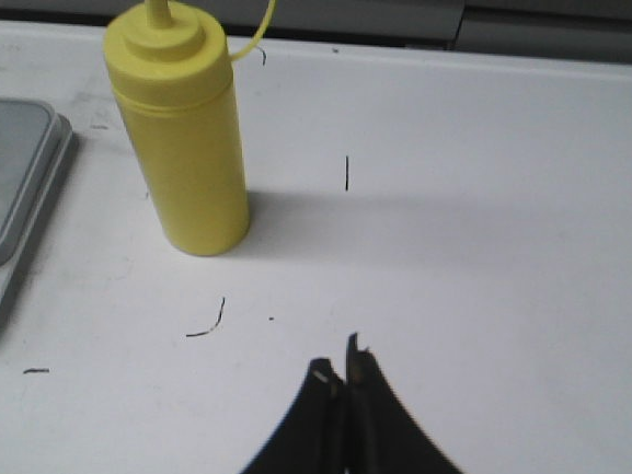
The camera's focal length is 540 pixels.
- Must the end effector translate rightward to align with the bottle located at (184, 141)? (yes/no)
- no
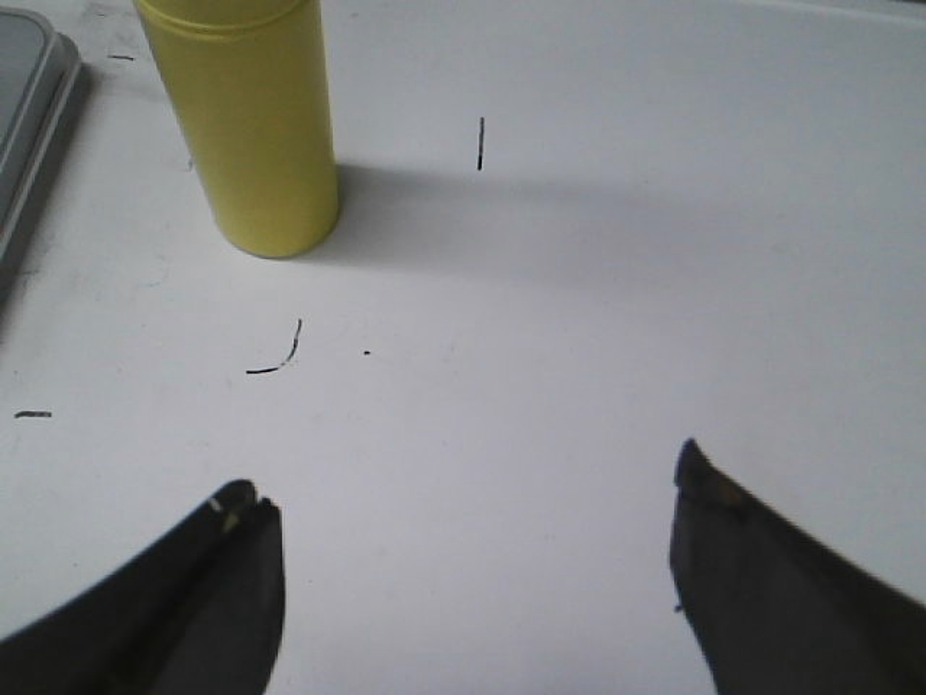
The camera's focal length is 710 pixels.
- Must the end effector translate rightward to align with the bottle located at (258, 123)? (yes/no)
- no
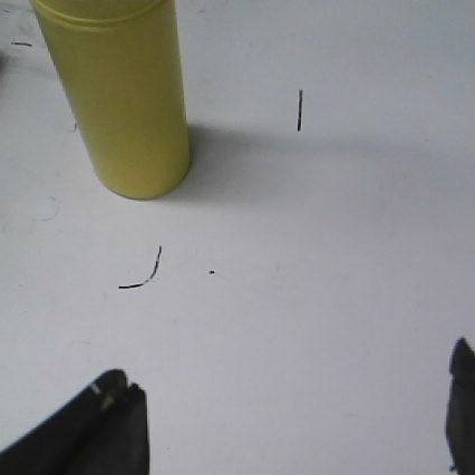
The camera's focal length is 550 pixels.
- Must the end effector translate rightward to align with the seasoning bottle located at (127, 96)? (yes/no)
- no
